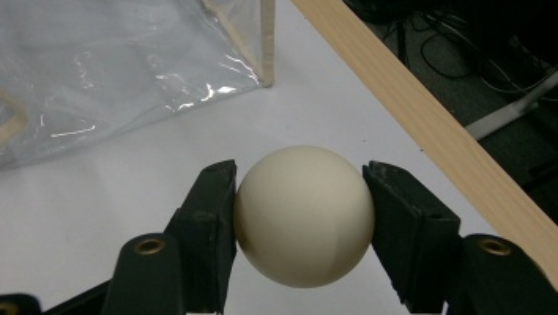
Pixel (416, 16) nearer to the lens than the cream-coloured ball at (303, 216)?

No.

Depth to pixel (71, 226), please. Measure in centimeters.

22.1cm.

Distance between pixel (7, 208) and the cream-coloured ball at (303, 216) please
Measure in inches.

9.0in.

